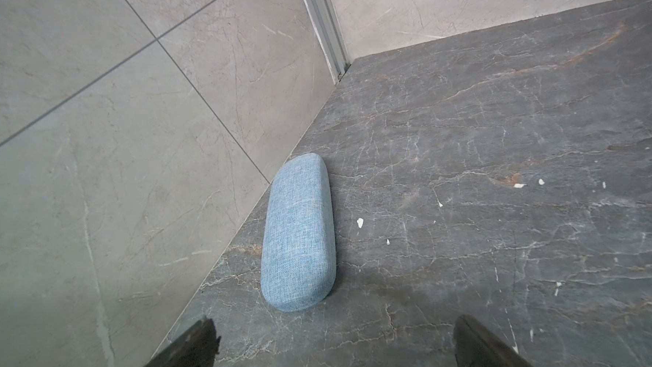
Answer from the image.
Does the ray from the fingers go within 3 cm of the light blue fabric case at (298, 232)? Answer yes or no.
Answer: No
I'd like the distance from the camera to the light blue fabric case. In centimeters, please. A rough figure will do. Digits only.
Answer: 20
